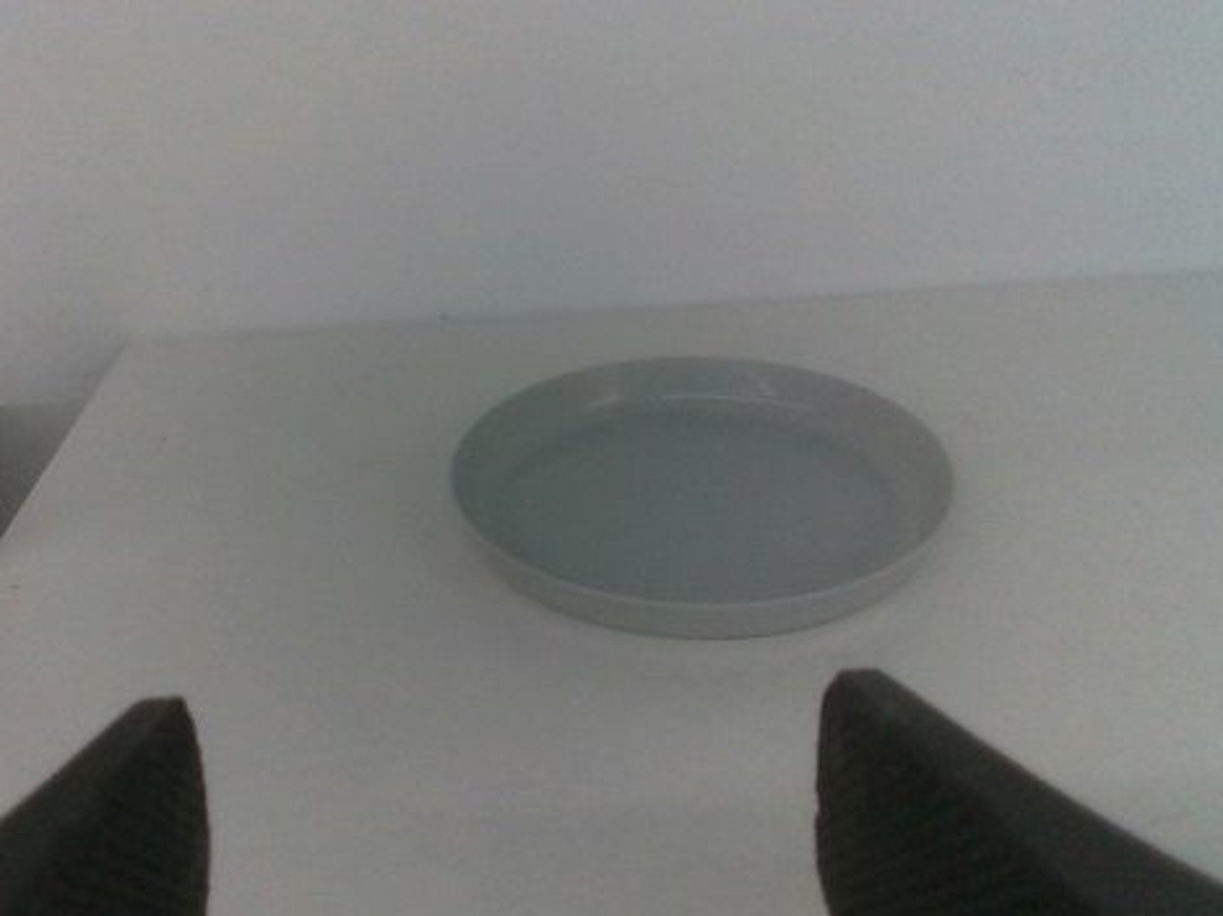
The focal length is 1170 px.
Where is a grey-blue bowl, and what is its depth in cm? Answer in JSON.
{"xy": [703, 490], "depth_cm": 46.2}
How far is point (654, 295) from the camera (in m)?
0.630
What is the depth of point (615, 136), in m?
0.588
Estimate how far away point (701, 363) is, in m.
0.523
